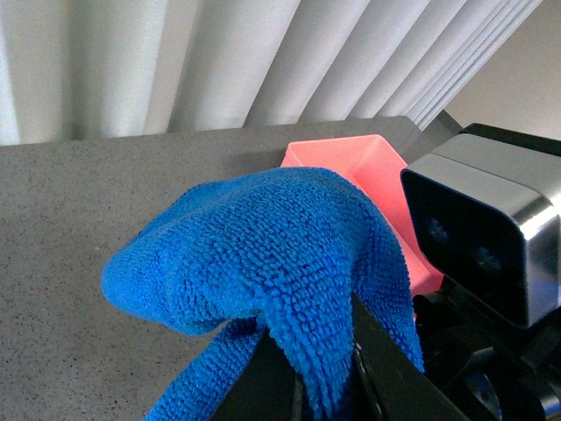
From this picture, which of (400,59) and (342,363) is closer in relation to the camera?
(342,363)

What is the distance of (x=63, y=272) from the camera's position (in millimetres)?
377

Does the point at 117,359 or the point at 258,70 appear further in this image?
the point at 258,70

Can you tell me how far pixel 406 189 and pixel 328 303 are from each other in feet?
0.228

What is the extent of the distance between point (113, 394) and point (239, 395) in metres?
0.336

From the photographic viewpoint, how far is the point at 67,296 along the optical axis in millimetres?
363

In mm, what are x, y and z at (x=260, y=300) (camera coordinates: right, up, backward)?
(-4, -17, -69)

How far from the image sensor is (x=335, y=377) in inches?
2.61

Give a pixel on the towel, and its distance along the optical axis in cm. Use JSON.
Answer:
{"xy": [264, 246], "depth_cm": 7.7}

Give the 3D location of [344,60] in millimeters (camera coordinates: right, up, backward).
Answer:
(136, 326, -734)

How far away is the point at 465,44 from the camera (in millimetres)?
890

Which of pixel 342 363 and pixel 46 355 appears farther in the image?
pixel 46 355

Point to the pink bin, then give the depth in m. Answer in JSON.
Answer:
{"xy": [351, 161], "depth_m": 0.699}

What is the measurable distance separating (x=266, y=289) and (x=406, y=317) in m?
0.056

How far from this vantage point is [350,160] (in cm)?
69.0

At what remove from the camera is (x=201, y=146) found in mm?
609

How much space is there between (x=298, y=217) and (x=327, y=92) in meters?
0.770

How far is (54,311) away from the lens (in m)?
0.349

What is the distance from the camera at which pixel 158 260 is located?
0.102 metres
